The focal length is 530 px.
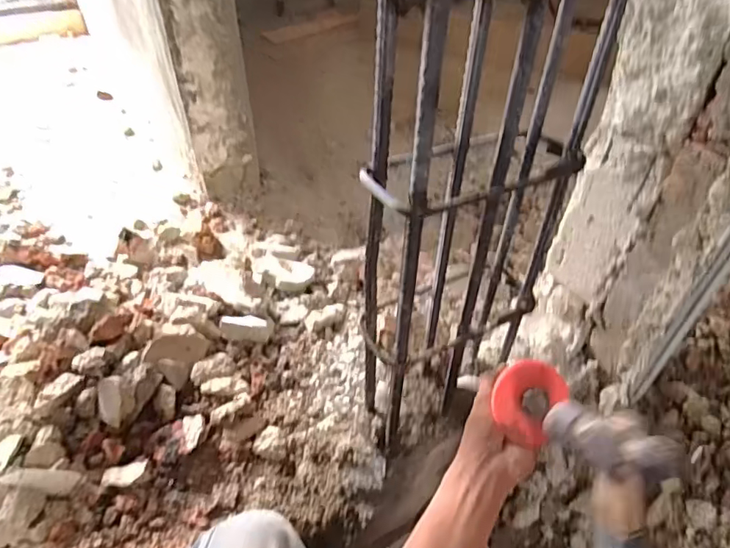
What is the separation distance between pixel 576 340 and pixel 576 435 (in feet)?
1.46

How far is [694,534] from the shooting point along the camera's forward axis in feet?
2.52

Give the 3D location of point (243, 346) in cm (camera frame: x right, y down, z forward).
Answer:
(-19.8, 12.1, 89.9)

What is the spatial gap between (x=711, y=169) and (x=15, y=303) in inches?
47.90

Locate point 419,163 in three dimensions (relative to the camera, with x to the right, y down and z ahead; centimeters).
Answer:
(3.7, -7.2, 35.1)

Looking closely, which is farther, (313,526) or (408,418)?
(313,526)

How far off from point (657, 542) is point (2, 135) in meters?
1.89

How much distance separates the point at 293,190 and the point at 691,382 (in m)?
1.06

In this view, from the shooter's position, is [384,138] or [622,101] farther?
[622,101]

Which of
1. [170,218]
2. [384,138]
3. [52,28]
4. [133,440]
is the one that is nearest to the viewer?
[384,138]

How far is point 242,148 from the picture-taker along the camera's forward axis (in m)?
1.33

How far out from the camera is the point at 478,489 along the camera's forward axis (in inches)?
17.54

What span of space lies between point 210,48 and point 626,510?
115.2 cm

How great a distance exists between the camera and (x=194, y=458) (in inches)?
30.39

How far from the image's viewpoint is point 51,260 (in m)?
1.23

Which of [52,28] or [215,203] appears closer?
[215,203]

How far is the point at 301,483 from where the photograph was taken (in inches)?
28.69

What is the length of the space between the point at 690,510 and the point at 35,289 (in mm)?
1281

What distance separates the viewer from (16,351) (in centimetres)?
90.2

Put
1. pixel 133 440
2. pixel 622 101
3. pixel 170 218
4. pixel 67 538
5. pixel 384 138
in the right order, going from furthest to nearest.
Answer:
pixel 170 218 > pixel 133 440 > pixel 67 538 > pixel 622 101 > pixel 384 138

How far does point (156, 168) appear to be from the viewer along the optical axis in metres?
1.52

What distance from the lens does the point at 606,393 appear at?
2.589 feet

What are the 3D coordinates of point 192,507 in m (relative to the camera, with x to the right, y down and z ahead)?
(-0.230, 0.314, 0.728)
